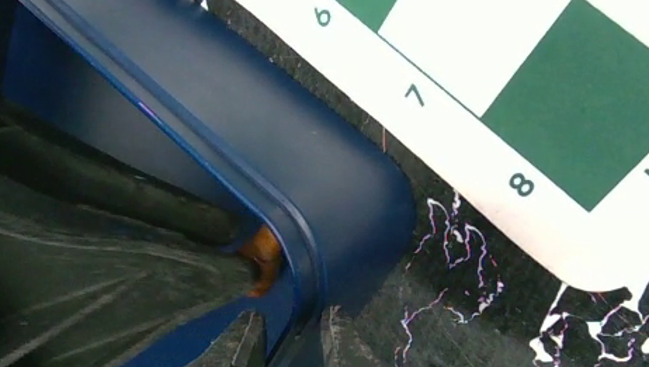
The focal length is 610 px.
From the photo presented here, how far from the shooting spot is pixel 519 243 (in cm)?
16.5

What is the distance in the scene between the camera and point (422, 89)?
0.170m

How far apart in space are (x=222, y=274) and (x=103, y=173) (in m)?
0.045

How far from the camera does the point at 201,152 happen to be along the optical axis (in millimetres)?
141

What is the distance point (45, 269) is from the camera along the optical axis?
14.9 centimetres

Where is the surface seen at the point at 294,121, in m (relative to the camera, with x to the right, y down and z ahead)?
(-0.008, -0.017, 0.169)

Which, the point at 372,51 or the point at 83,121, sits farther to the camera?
the point at 83,121

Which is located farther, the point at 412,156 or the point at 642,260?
the point at 412,156

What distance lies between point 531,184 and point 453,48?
0.135 feet

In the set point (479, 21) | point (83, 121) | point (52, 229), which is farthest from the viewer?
point (83, 121)

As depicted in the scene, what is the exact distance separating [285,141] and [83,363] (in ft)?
0.280

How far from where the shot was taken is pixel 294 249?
0.135 metres

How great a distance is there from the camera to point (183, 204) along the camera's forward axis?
0.625 feet

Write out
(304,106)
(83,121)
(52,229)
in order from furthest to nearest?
(83,121) → (304,106) → (52,229)

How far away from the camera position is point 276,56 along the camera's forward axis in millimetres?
194

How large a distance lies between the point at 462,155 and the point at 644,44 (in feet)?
0.164

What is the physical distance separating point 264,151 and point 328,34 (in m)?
0.049

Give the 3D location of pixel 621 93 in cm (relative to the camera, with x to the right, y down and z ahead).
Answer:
(7.0, -2.1, 14.5)

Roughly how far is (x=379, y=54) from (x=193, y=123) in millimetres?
59

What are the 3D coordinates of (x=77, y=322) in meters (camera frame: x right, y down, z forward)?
(-0.068, 0.038, 0.163)

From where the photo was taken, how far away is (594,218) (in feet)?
0.505

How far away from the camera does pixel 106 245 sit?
150 mm

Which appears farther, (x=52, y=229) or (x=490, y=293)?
(x=490, y=293)
